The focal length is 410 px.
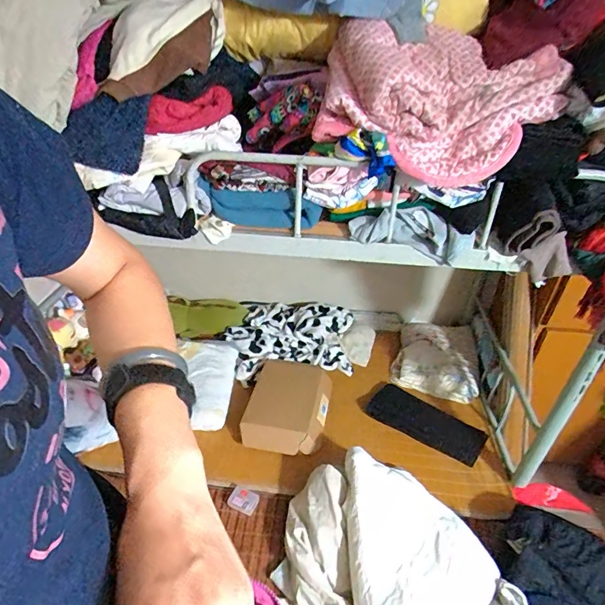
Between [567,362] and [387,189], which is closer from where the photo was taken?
[387,189]

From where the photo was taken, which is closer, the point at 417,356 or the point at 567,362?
the point at 567,362

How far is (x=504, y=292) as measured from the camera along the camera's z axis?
5.036ft

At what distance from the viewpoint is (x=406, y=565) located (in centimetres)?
103.3

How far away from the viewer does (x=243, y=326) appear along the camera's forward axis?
6.542 ft

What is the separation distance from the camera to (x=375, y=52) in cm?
83.1

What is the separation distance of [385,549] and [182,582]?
101.9cm

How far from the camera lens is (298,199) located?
3.150ft

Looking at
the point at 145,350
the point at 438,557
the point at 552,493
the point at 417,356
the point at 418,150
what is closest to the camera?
the point at 145,350

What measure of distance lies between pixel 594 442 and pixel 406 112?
1598 mm

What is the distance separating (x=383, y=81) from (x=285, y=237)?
1.248ft

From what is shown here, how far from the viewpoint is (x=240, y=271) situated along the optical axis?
2037 mm

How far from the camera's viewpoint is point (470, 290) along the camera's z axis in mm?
1646

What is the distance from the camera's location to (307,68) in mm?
1038

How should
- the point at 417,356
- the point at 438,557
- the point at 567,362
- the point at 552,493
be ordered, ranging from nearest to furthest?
the point at 438,557, the point at 552,493, the point at 567,362, the point at 417,356

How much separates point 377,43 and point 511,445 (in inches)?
53.40

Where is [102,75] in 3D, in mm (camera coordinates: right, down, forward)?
(-435, -493, 895)

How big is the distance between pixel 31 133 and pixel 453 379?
1.68 metres

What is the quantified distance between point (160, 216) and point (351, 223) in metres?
0.44

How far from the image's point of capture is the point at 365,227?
3.070 ft

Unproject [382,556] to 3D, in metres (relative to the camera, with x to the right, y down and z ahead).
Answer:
(0.205, 0.652, 1.052)

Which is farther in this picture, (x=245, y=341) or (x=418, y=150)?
(x=245, y=341)

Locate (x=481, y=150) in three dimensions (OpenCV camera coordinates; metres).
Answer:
(0.347, -0.296, 0.804)
